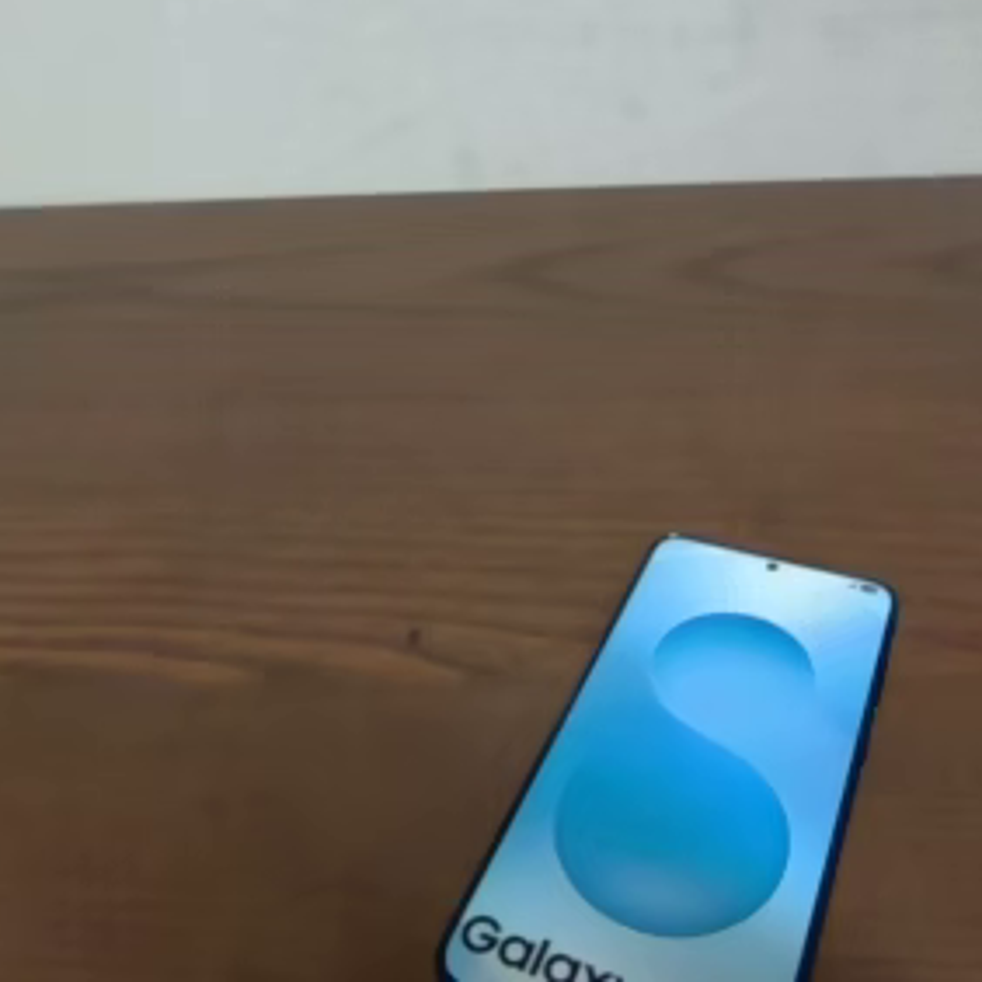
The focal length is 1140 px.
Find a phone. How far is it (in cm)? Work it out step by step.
Pixel: (652, 875)
Edge pixels: (545, 751), (842, 828)
Span in the image = sqrt((842 - 545)^2 + (828 - 751)^2) = 307 px
True span ≈ 7.4 cm
Distance from the camera = focal length * true span / span in the image = 1140 * 7.4 / 307 = 27.5 cm
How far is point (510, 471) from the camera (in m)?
0.406
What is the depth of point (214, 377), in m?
0.474
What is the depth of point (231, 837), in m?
0.283
